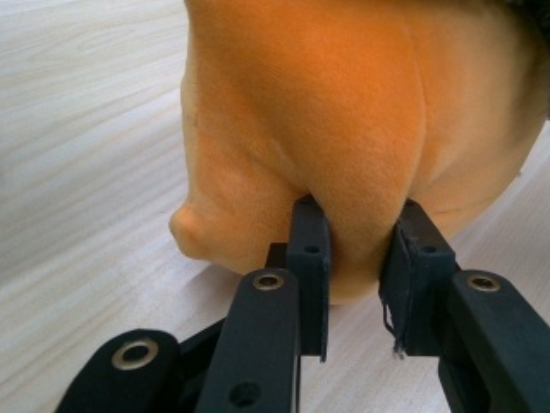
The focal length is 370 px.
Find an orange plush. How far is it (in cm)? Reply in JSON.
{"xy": [365, 102], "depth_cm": 8.7}
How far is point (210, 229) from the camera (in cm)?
11.1
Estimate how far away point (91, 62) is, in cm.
21.6
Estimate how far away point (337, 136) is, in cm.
8.1
